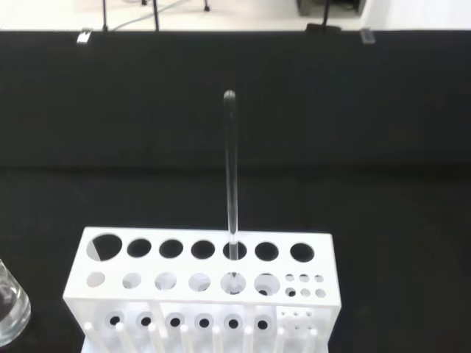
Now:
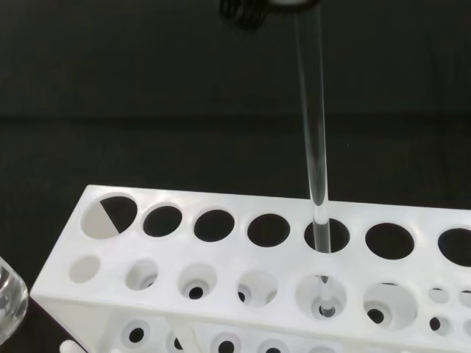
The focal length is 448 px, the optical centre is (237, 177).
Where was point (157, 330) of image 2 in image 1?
[129, 315]
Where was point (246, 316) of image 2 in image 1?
[195, 297]
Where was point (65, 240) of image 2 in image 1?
[79, 263]
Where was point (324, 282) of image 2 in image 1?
[234, 276]
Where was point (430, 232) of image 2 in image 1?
[287, 245]
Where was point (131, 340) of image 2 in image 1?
[111, 323]
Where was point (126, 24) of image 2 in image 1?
[67, 83]
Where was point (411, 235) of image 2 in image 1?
[277, 248]
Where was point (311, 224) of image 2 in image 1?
[227, 245]
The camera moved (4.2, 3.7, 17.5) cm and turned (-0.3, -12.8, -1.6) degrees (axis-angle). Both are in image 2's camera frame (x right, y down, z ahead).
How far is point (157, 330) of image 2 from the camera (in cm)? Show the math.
Same point in image 1: (129, 315)
Lens distortion: small
Corrected for the turn = (129, 315) rotated by (0.3, 12.8, 1.6) degrees = (228, 307)
Shift in x = 228 - 157 = 71 px
Pixels from centre = 228 - 237 = -9 px
Depth = (focal length × move right - pixels from centre × move ahead) / shift = (448 × 4.2 - (-9) × 17.5) / 71 = (1881.6 - (-157.5)) / 71 = 2039.1 / 71 = 28.7 cm
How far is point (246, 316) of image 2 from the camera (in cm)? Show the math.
Same point in image 1: (195, 297)
Lens distortion: small
Corrected for the turn = (195, 297) rotated by (0.3, 12.8, 1.6) degrees = (292, 295)
Shift in x = 292 - 246 = 46 px
Pixels from centre = 292 - 237 = 55 px
Depth = (focal length × move right - pixels from centre × move ahead) / shift = (448 × 4.2 - 55 × 17.5) / 46 = (1881.6 - 962.5) / 46 = 919.1 / 46 = 20.0 cm
